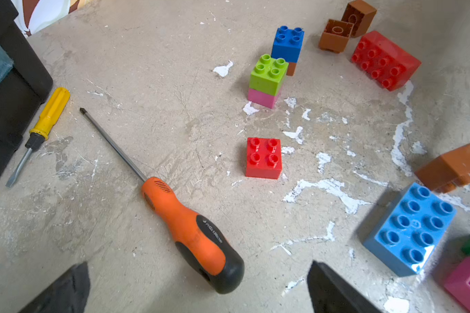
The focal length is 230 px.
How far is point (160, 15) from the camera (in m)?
0.392
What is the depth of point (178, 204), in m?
0.196
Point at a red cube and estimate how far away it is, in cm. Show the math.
Position in the image: (263, 149)
Edge pixels: (263, 177), (265, 138)
Size in pixels = √((265 - 263)² + (177 - 138)²) = 39 px
True size ≈ 3.6 cm
Depth = focal length × true size / size in pixels = 230 × 3.6 / 39 = 21.2 cm
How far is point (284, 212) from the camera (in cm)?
20.6
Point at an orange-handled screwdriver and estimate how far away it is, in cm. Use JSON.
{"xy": [204, 248], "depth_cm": 16.5}
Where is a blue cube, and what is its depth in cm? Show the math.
Position in the image: (402, 241)
Edge pixels: (386, 264), (435, 195)
Size in pixels = √((435 - 386)² + (264 - 195)²) = 85 px
True size ≈ 6.7 cm
Depth = focal length × true size / size in pixels = 230 × 6.7 / 85 = 18.1 cm
